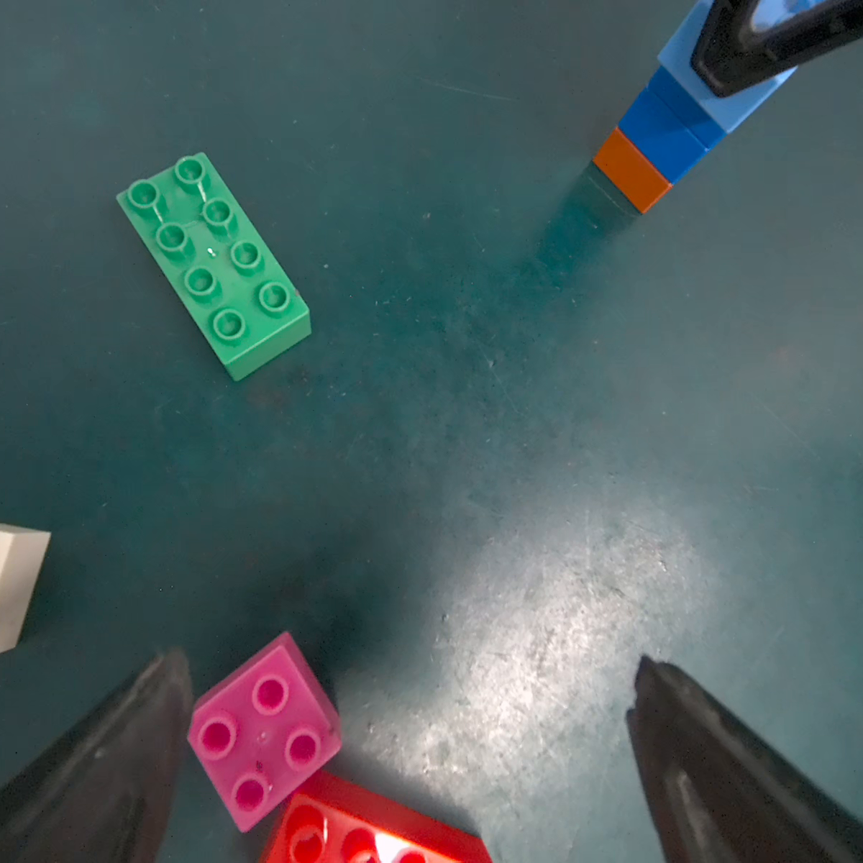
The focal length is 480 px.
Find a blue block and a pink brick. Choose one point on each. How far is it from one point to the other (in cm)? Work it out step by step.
Blue block: at (651, 127), depth ~ 17.9 cm
Pink brick: at (263, 729), depth ~ 13.0 cm
Difference in the image plane ~ 22.0 cm
Depth difference = 17.9 - 13.0 = 4.9 cm
Straight-line distance = sqrt(difference in the image plane**2 + depth difference**2) = sqrt(22.0**2 + 4.9**2) = 22.5 cm
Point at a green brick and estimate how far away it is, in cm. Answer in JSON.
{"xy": [225, 274], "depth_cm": 15.2}
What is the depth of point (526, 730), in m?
0.16
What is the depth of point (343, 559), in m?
0.16
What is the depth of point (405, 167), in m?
0.19
